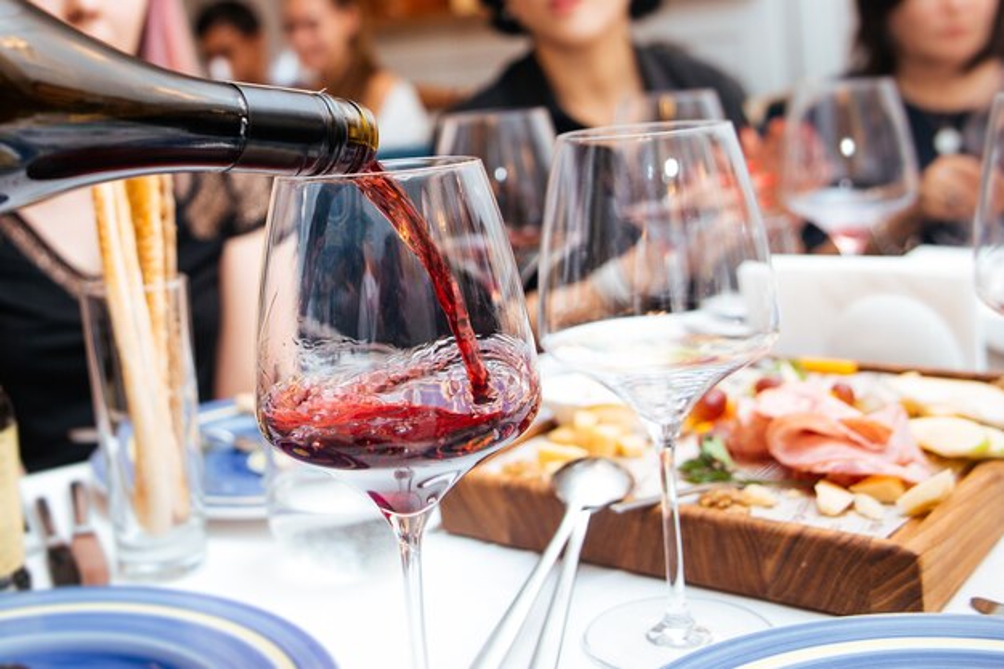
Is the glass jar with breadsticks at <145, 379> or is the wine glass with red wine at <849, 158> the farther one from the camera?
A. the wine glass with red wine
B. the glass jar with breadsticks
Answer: A
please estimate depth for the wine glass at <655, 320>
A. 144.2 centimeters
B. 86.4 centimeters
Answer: B
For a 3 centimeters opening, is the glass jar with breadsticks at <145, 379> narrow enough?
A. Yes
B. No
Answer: B
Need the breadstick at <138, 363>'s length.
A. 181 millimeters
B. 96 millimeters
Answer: A
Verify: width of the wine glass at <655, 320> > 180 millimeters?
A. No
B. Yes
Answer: A
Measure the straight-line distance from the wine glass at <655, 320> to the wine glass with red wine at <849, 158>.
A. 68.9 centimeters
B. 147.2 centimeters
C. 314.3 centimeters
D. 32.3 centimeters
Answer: A
